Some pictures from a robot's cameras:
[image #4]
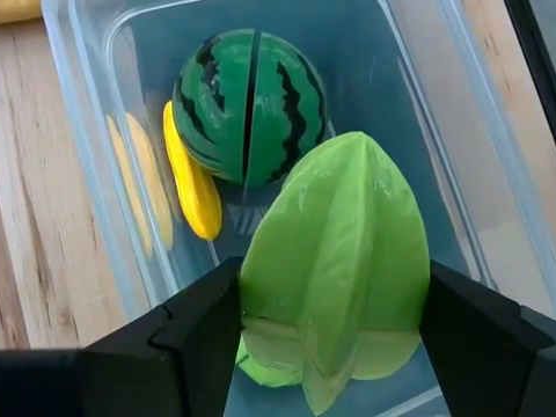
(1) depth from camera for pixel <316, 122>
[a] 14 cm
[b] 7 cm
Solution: a
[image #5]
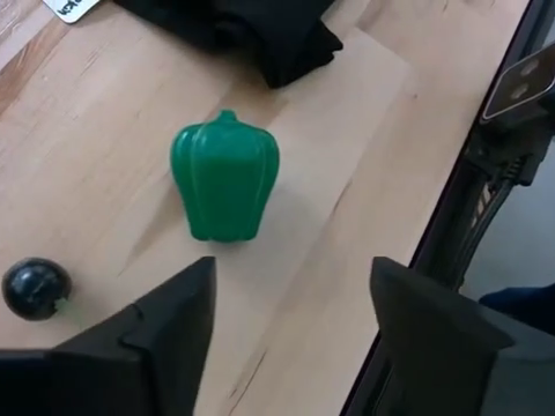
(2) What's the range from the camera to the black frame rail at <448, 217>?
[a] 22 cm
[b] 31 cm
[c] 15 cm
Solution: a
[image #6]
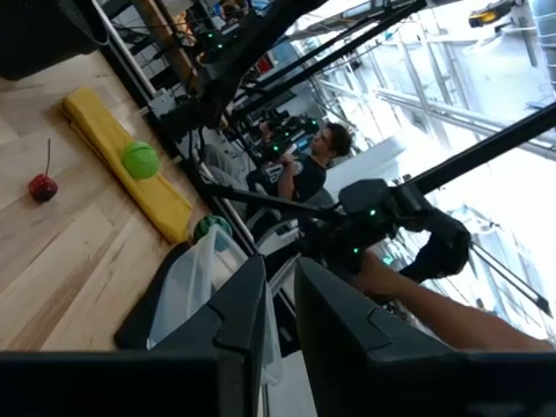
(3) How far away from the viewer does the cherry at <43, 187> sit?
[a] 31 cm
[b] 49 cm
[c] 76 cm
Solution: a
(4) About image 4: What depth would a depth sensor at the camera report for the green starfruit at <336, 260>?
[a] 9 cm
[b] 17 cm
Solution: a
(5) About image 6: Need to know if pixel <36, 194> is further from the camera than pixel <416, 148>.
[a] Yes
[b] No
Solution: b
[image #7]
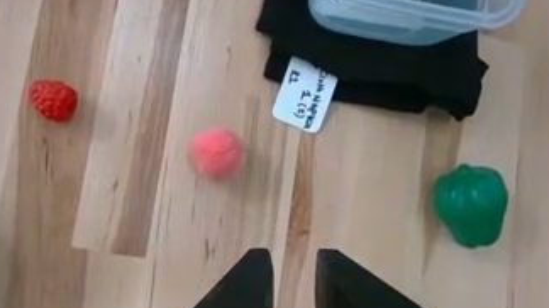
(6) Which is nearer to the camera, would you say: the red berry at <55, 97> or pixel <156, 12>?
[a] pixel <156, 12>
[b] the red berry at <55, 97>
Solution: b
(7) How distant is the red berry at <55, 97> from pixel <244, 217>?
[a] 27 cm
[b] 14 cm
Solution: b
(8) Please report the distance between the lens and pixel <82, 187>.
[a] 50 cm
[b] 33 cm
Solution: b
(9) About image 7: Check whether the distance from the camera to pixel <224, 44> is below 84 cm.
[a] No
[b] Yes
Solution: b
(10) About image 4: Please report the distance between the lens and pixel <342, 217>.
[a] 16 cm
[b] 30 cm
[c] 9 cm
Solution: c
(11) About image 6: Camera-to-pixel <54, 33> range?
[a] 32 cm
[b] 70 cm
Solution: a
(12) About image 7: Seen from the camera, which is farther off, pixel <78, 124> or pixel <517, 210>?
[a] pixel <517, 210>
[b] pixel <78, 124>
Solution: a
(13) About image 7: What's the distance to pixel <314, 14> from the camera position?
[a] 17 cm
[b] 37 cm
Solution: b
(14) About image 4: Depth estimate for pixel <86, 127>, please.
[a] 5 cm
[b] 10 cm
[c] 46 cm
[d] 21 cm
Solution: b
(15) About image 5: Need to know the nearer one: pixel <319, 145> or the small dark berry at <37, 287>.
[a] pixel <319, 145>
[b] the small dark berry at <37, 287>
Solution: b
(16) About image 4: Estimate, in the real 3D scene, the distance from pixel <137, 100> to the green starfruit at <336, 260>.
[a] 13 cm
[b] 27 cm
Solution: a
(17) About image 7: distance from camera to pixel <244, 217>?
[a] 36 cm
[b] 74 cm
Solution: a
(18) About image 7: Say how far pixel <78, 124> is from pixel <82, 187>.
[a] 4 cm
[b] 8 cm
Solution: a
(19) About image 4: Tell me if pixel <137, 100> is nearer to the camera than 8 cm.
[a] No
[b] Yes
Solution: a
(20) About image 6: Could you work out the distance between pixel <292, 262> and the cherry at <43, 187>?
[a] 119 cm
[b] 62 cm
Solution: b
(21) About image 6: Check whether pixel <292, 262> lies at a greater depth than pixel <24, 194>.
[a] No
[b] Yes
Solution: b
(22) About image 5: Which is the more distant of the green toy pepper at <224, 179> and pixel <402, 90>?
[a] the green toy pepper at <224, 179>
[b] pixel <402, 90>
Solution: b
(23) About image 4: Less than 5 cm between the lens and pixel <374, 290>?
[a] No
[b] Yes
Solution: a
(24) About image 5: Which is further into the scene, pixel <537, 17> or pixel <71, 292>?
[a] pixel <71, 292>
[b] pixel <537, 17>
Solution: b
